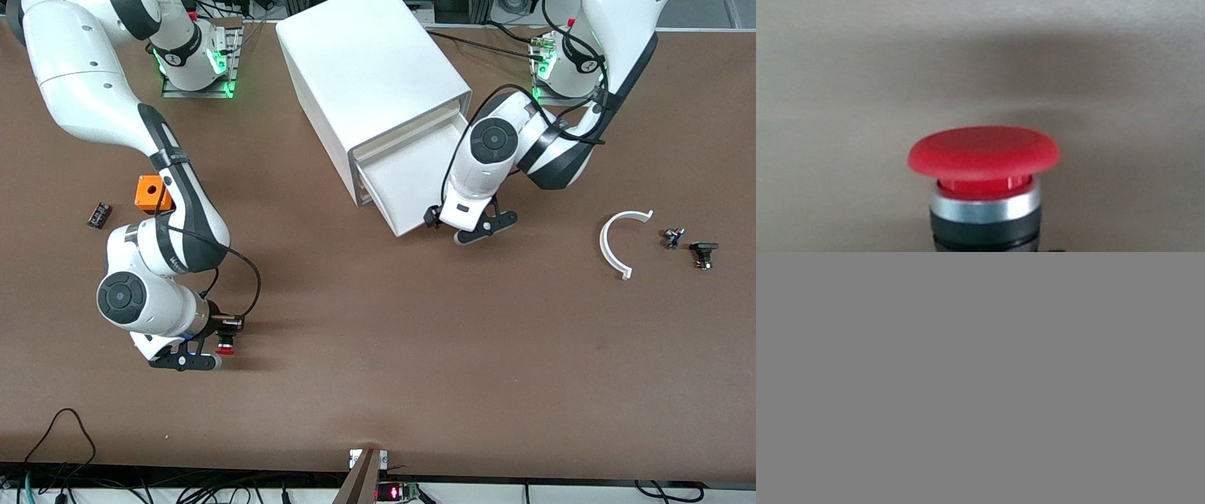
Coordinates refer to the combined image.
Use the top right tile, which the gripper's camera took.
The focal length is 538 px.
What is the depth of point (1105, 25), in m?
0.21
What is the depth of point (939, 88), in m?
0.22
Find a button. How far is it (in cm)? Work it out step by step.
Position in the image: (983, 154)
Endpoints: (909, 162), (1055, 162)
Size in pixels = 1055 - 909 = 146 px
True size ~ 3.7 cm
Distance from the camera = focal length * true size / size in pixels = 538 * 3.7 / 146 = 13.6 cm
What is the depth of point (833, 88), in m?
0.23
